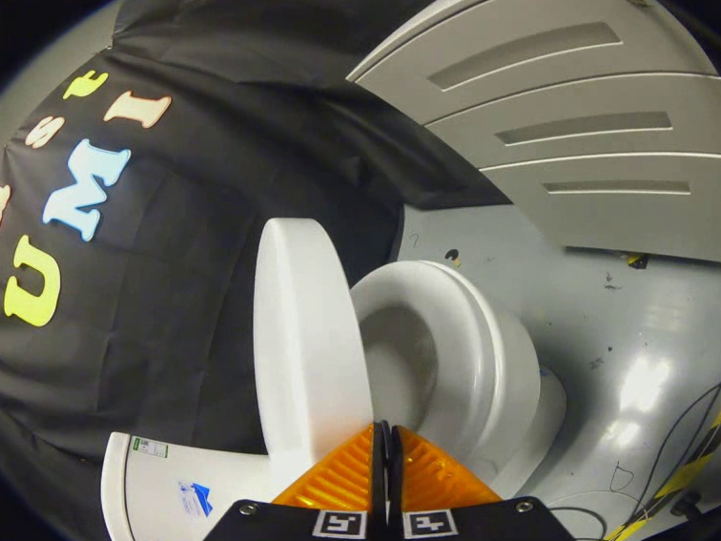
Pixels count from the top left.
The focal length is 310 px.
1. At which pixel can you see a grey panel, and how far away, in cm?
584,124, 20.1 cm
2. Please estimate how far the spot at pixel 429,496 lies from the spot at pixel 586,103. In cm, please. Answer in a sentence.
Taking depth into account, the spot at pixel 429,496 and the spot at pixel 586,103 are 31.8 cm apart.
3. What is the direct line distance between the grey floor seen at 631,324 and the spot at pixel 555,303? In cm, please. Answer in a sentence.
distance from the grey floor seen at 631,324 to the spot at pixel 555,303 is roughly 15.7 cm
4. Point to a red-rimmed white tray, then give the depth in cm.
The camera can't see the red-rimmed white tray from here.
